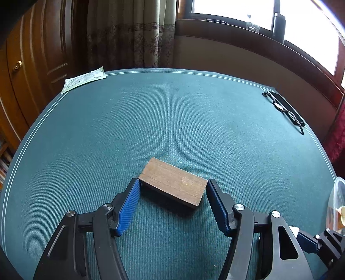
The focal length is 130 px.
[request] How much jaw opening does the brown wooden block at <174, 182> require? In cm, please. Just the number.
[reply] 2.8
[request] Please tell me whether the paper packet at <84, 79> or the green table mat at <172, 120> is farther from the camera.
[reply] paper packet
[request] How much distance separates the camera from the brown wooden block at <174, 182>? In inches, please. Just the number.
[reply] 4.4
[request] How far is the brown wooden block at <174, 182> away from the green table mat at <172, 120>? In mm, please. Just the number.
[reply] 109
